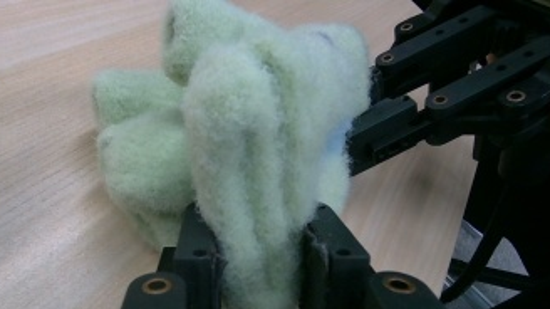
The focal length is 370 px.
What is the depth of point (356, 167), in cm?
14.8
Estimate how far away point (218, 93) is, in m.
0.072
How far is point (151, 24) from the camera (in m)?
0.174
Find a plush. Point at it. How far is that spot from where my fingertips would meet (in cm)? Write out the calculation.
Where the fingertips would meet: at (257, 225), depth ≈ 11.4 cm
Plush: at (225, 125), depth ≈ 7.2 cm
Forward = object depth - fingertip depth = 7.2 - 11.4 = -4.2 cm
Right of the fingertips ≈ -1.0 cm
Down from the fingertips ≈ -2.3 cm
Straight-line distance = √(forward² + right² + down²) = √((-4.2)² + (-1.0)² + (-2.3)²) = 4.9 cm
